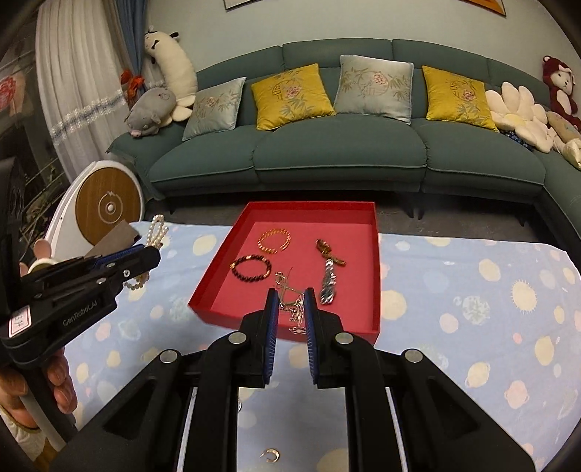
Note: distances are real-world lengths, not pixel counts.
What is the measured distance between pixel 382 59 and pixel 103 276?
4.550 ft

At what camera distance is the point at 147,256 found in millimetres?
150

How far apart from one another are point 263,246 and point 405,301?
0.26m

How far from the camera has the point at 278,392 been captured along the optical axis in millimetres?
215

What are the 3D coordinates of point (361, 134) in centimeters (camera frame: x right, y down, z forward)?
(28.5, -40.9, 82.1)

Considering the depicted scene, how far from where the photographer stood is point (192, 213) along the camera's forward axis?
132.9 centimetres

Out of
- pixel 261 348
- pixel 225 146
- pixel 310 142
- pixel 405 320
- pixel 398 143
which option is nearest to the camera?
pixel 261 348

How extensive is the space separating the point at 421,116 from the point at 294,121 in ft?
2.27

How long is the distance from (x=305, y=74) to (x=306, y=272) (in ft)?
3.92

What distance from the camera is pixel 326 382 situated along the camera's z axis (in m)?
0.06

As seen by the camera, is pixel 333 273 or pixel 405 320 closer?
pixel 405 320

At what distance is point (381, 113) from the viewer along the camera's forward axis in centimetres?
95.5

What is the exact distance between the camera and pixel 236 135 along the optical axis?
3.466 ft

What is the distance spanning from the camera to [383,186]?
856 mm

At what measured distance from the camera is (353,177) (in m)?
0.83

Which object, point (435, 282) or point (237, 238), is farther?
point (237, 238)

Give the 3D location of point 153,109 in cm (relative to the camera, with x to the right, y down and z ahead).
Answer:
(-82.0, -75.9, 102.0)
